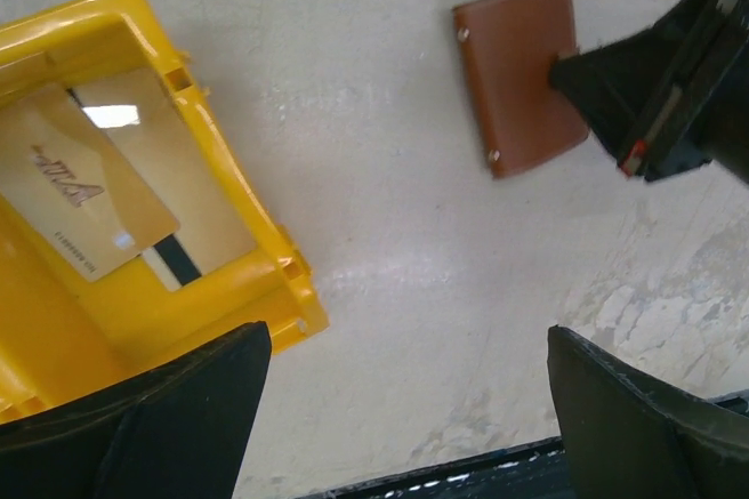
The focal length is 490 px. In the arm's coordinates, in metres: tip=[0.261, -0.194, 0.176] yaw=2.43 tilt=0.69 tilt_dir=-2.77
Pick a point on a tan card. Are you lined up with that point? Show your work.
Tan card: pixel (35, 147)
Going straight down, the gripper lands at: (316, 232)
Gap right in the image ≈ -0.131 m
Gap up in the image ≈ 0.051 m
Image right, in the arm's axes = (cos(yaw), sin(yaw)) = (cos(2.43), sin(2.43)) = (-0.757, 0.653)
Image up, in the arm's axes = (-sin(yaw), cos(yaw)) = (-0.653, -0.757)
Move = gap right * image right + gap up * image up = -0.131 * (-0.757, 0.653) + 0.051 * (-0.653, -0.757) = (0.066, -0.124) m
Goal = tip + move = (0.261, -0.194) + (0.066, -0.124) = (0.327, -0.318) m
Distance to move = sqrt(0.066^2 + (-0.124)^2) = 0.140 m
Lined up (within 0.02 m)? 0.140 >= 0.02, so no
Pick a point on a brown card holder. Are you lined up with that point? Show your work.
Brown card holder: pixel (514, 26)
Going straight down, the gripper lands at: (316, 232)
Gap right in the image ≈ 0.117 m
Gap up in the image ≈ 0.122 m
Image right, in the arm's axes = (cos(yaw), sin(yaw)) = (cos(2.43), sin(2.43)) = (-0.757, 0.653)
Image up, in the arm's axes = (-sin(yaw), cos(yaw)) = (-0.653, -0.757)
Move = gap right * image right + gap up * image up = 0.117 * (-0.757, 0.653) + 0.122 * (-0.653, -0.757) = (-0.168, -0.016) m
Goal = tip + move = (0.261, -0.194) + (-0.168, -0.016) = (0.093, -0.210) m
Distance to move = sqrt((-0.168)^2 + (-0.016)^2) = 0.169 m
Lined up (within 0.02 m)? 0.169 >= 0.02, so no
